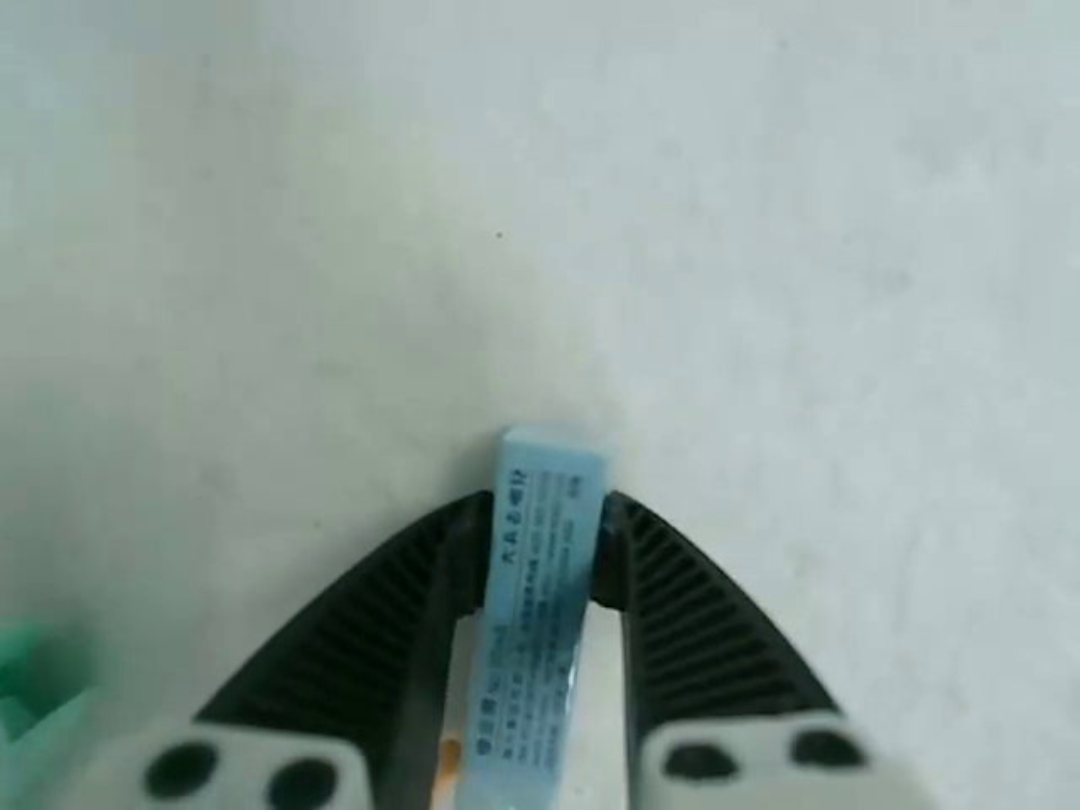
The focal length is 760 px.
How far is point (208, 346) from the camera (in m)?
0.145
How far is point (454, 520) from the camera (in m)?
0.124
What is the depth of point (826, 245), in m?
0.145
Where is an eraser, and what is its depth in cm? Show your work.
Pixel: (532, 610)
Edges: (482, 617), (581, 630)
Span in pixels = √((581 − 482)² + (630 − 617)²) = 100 px
Physical span ≈ 1.6 cm
Distance from the camera = focal length × physical span / span in pixels = 760 × 1.6 / 100 = 12.2 cm
